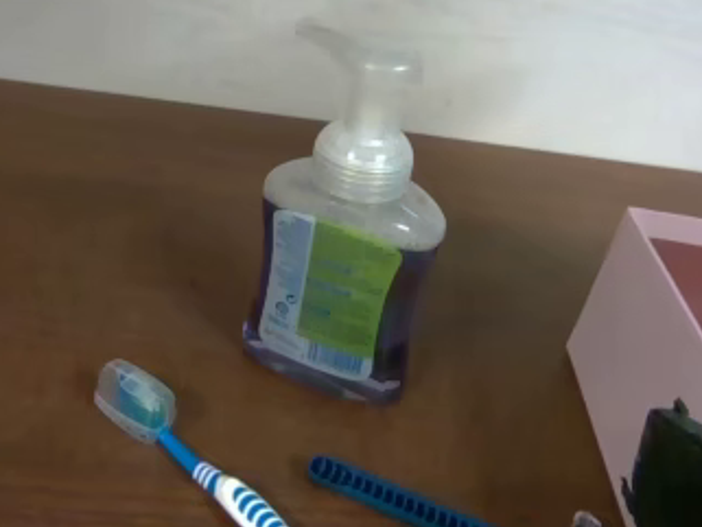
Fingertips: closer than 140mm to the blue-and-white toothbrush at 136,403?
Answer:
no
fingertips—the bottle at 355,224 distance? Report lengths in mm.
Answer:
198
